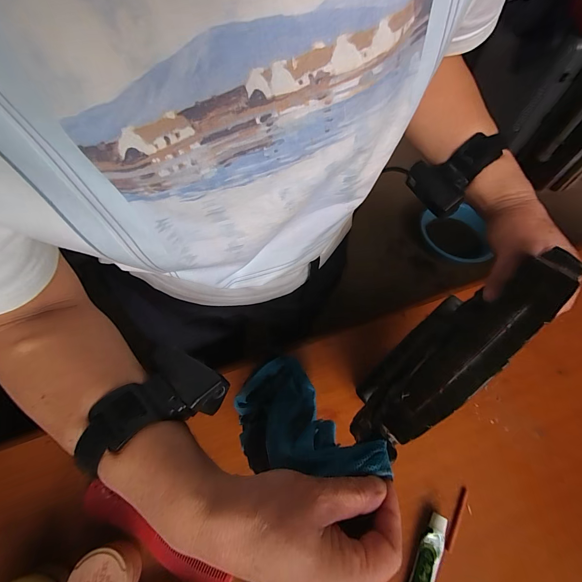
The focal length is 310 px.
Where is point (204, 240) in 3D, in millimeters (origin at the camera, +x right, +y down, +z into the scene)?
(-69, -40, 238)

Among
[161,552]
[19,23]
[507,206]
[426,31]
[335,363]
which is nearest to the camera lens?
[19,23]

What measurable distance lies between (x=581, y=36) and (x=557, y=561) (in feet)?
6.090

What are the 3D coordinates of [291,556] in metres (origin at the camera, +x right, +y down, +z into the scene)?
(0.000, 0.144, 0.170)

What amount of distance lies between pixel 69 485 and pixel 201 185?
18.13 inches

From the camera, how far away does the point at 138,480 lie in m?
0.188

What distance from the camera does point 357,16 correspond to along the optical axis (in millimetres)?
157

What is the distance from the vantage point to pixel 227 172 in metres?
0.191

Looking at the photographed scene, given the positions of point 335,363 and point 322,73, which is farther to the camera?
point 335,363

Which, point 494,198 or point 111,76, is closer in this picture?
point 111,76

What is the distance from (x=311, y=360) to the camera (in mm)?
500

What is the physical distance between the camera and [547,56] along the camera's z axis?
4.563ft

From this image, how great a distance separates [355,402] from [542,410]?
0.275 meters

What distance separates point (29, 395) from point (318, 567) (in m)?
0.214

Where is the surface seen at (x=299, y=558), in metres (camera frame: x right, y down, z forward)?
(0.004, 0.145, 0.170)

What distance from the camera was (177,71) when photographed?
0.154m

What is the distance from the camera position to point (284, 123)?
18.1 centimetres

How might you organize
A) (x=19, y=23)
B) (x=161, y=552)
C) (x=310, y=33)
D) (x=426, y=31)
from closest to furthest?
(x=19, y=23)
(x=310, y=33)
(x=426, y=31)
(x=161, y=552)

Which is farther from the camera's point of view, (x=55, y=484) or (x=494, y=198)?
(x=55, y=484)

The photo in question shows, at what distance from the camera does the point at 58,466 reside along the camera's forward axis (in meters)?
0.421

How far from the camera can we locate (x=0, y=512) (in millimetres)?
385

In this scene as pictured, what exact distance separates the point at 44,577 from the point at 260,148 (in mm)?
489

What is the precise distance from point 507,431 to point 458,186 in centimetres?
35.6
